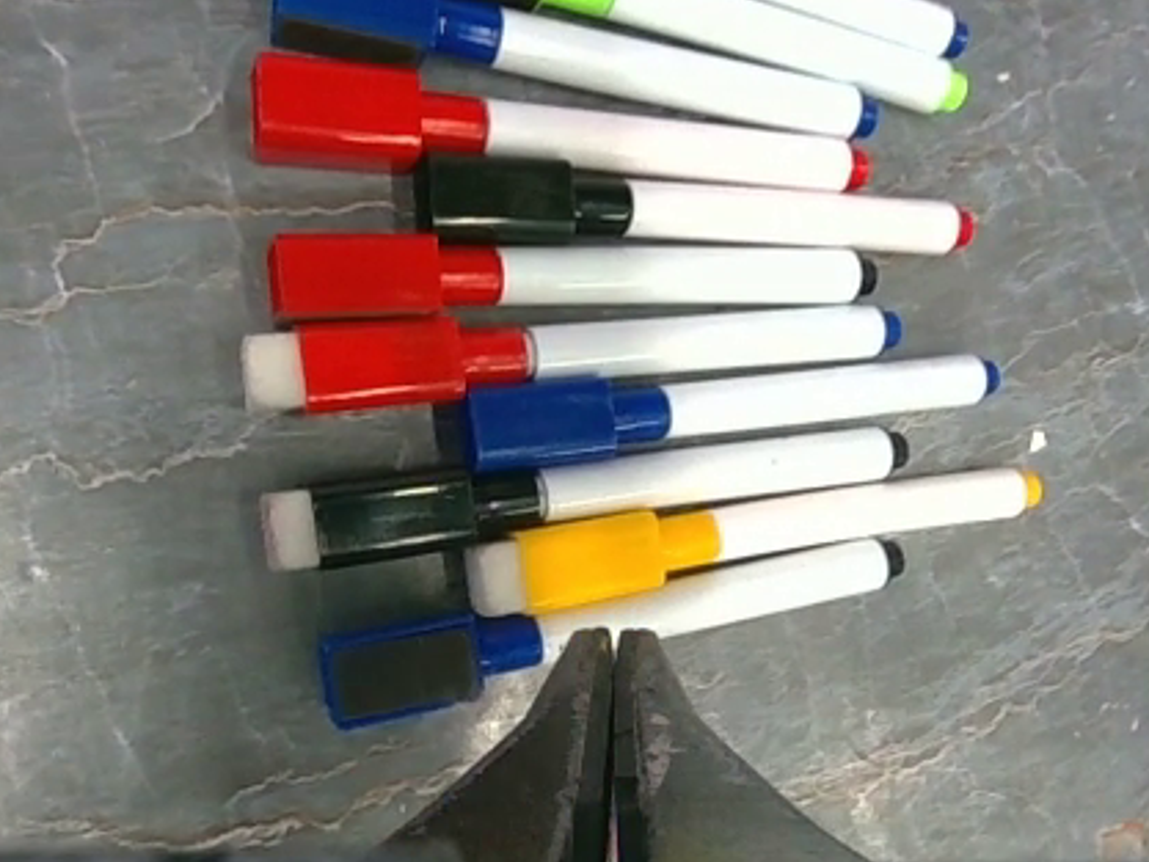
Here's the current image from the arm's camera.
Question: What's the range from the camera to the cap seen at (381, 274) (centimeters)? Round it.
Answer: ~15 cm

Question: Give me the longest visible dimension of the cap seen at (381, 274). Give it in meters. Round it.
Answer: ~0.03 m

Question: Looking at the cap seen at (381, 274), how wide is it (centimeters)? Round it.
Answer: ~1 cm

